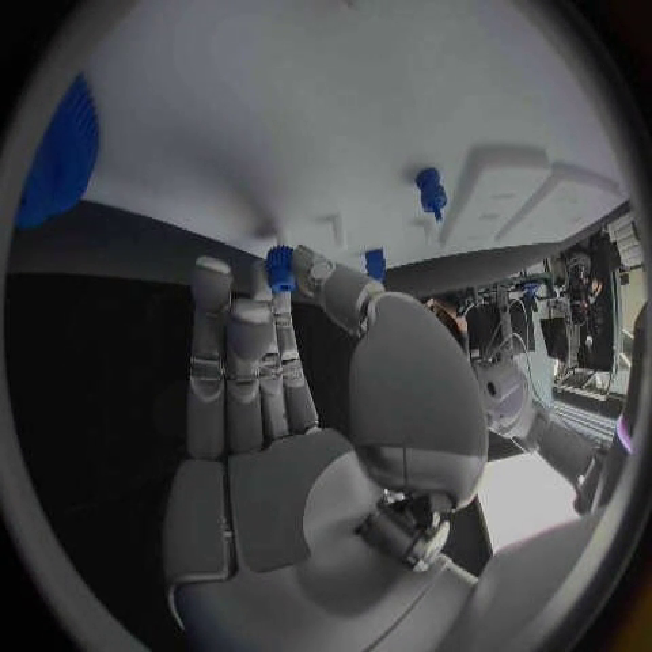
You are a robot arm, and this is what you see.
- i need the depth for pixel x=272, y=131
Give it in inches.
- About 2.1 in from the camera.
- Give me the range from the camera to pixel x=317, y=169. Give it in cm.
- Roughly 7.5 cm from the viewpoint.
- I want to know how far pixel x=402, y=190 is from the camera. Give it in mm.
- About 91 mm.
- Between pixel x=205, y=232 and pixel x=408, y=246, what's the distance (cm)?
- About 18.1 cm, straight-line.
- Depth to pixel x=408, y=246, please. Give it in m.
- Around 0.170 m.
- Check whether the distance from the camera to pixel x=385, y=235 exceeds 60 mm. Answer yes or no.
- Yes
